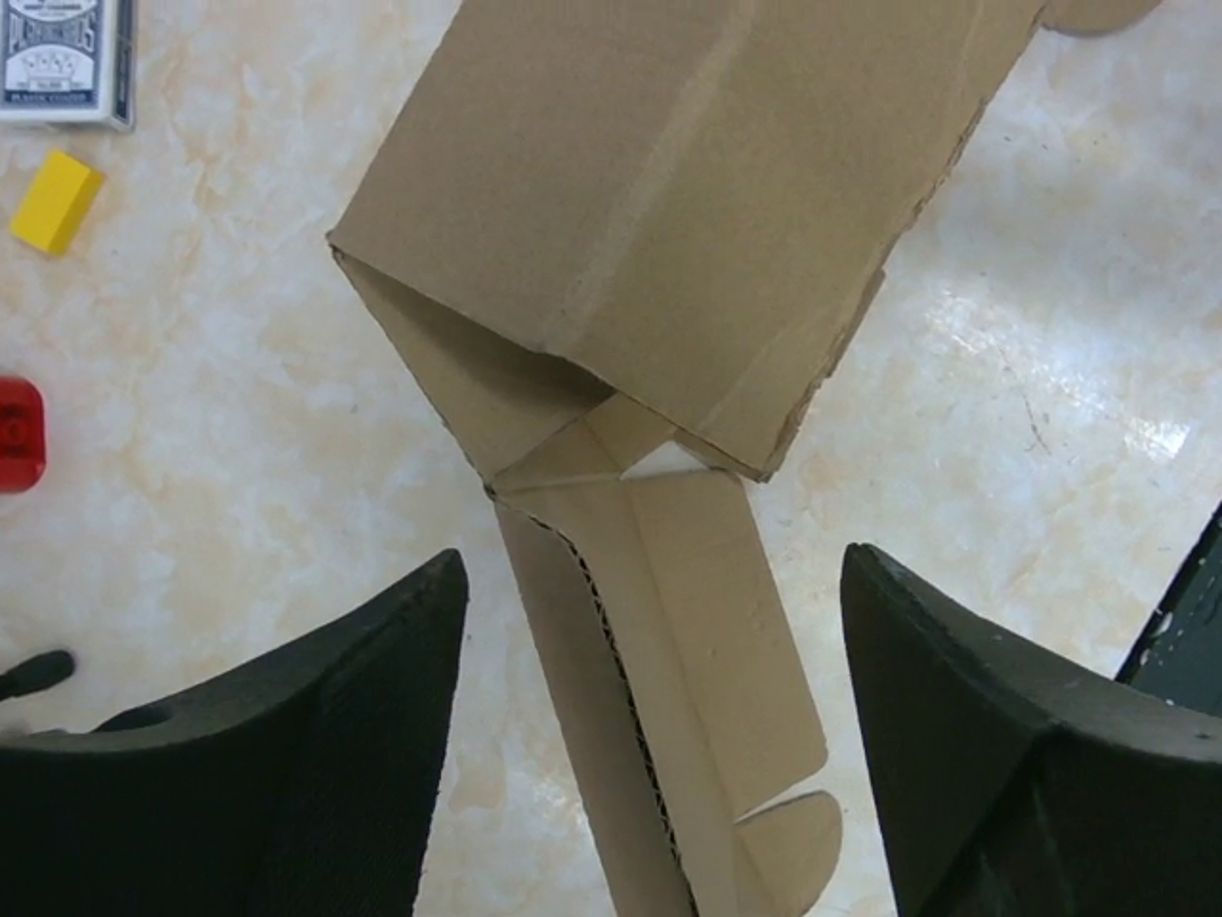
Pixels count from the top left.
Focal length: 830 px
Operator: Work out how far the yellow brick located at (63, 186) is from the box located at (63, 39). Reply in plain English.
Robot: It's about 74 mm.
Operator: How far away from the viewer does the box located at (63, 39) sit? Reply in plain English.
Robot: Roughly 420 mm from the viewpoint.
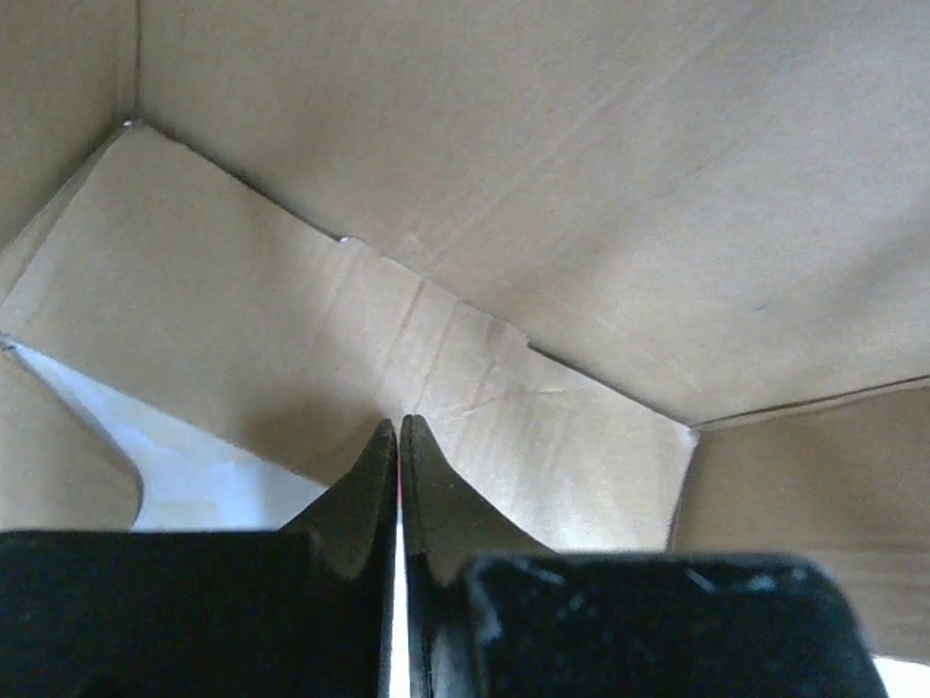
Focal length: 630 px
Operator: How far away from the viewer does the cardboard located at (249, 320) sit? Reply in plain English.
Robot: Roughly 157 mm from the viewpoint.
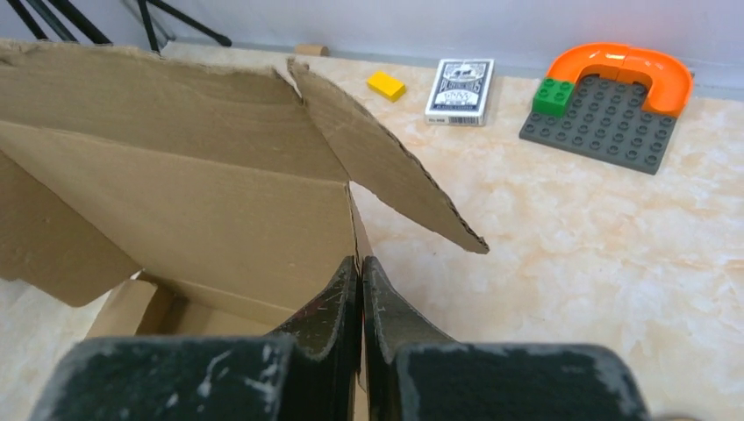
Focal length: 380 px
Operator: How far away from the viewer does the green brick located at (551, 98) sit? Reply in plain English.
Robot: Roughly 385 mm from the viewpoint.
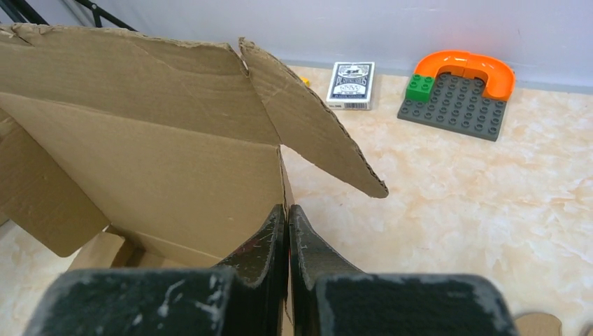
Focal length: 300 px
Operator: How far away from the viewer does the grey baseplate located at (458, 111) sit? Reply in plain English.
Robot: Roughly 408 mm from the viewpoint.
